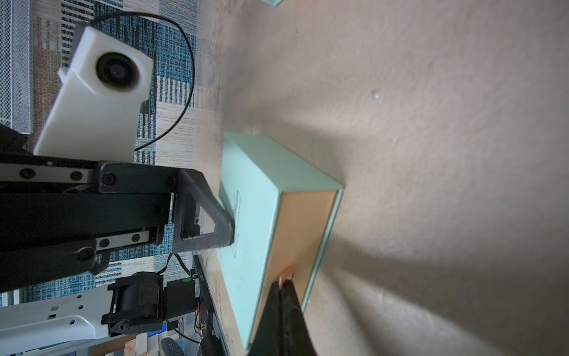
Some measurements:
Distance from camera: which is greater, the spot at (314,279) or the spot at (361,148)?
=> The spot at (314,279)
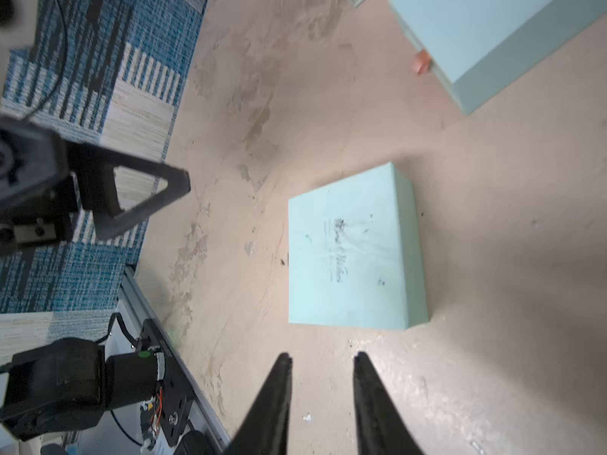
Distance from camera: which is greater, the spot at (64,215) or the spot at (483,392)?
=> The spot at (64,215)
